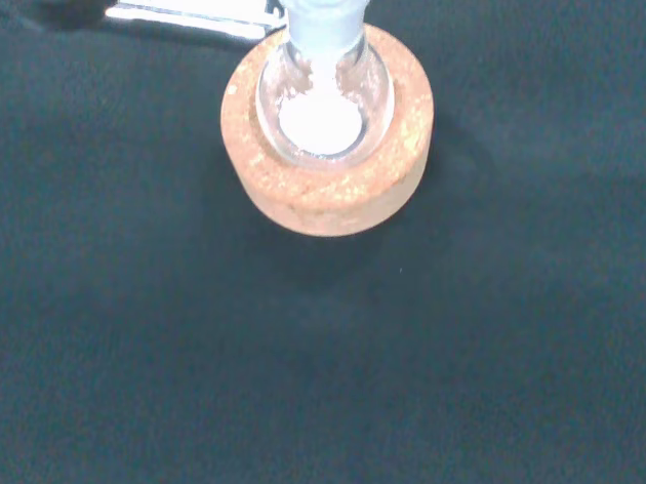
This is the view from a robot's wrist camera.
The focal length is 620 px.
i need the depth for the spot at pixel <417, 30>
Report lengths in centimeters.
27.6 cm.
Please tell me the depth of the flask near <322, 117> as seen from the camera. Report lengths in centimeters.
22.1 cm.
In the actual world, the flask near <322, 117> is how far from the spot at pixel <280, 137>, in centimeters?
1.7 cm.
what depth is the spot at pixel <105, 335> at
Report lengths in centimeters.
23.9 cm.
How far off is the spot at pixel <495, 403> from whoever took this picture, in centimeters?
22.1 cm.
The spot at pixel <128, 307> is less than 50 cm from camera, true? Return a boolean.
True
